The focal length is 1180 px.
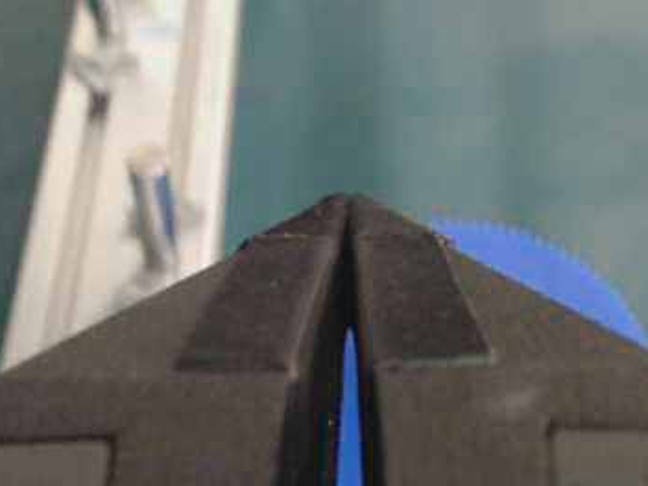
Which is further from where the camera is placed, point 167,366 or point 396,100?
point 396,100

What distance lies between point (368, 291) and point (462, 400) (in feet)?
0.103

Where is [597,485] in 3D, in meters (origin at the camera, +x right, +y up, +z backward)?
(0.021, -0.018, -0.089)

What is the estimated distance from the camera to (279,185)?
1.484ft

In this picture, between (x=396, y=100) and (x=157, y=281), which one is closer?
(x=157, y=281)

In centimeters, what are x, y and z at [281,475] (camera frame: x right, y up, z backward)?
(-0.3, -1.9, -9.6)

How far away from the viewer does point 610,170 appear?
46.1 cm

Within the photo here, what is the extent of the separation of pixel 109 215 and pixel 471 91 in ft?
0.543

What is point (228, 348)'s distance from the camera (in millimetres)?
104

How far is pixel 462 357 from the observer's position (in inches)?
3.97

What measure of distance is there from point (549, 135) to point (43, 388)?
398mm

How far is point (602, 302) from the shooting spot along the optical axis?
1.342 feet

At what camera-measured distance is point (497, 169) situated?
460mm

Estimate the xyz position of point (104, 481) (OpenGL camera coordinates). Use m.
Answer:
(-0.016, -0.018, -0.089)

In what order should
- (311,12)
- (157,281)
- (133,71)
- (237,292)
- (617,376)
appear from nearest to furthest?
(617,376) < (237,292) < (157,281) < (133,71) < (311,12)

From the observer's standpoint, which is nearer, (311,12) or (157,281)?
(157,281)

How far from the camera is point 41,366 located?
9.8 cm

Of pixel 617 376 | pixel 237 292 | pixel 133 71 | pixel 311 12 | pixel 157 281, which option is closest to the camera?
pixel 617 376

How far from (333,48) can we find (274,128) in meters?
0.052

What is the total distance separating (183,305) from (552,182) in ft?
1.176

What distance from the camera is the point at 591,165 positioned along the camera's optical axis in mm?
463

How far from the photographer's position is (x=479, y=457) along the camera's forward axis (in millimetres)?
90

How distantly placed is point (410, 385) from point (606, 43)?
0.434 meters
